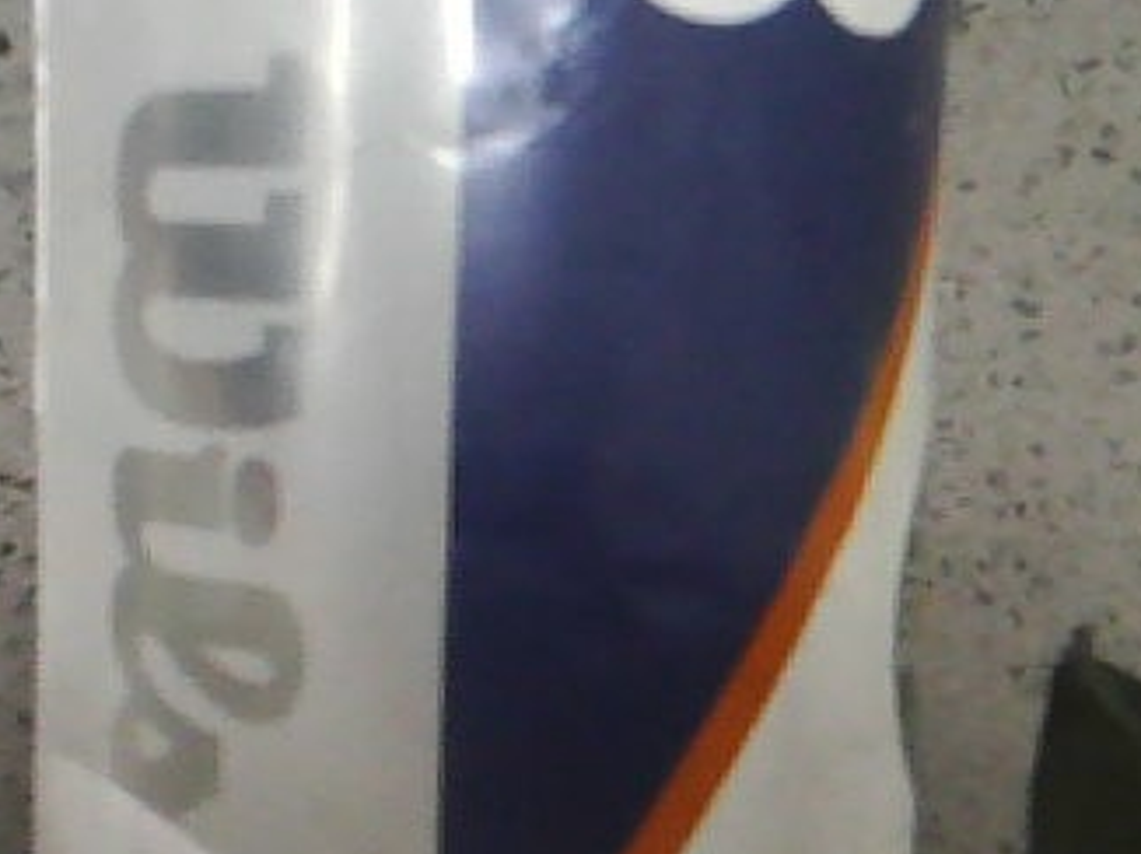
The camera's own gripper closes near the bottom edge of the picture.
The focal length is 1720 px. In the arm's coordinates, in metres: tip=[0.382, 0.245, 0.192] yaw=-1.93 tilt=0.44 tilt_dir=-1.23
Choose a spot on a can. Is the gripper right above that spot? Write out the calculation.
Can: at (474, 418)
Spot straight below the gripper: (470, 814)
Error right in the image ~ -0.003 m
Error up in the image ~ 0.028 m
Image right, in the arm's axes = (cos(yaw), sin(yaw)) = (cos(-1.93), sin(-1.93)) = (-0.352, -0.936)
Image up, in the arm's axes = (-sin(yaw), cos(yaw)) = (0.936, -0.352)
Move = error right * image right + error up * image up = -0.003 * (-0.352, -0.936) + 0.028 * (0.936, -0.352) = (0.027, -0.007) m
Target = tip + move = (0.382, 0.245) + (0.027, -0.007) = (0.409, 0.238) m
Length of the move = sqrt(0.027**2 + (-0.007)**2) = 0.028 m
Lined up (within 0.02 m)? 0.028 >= 0.02, so no
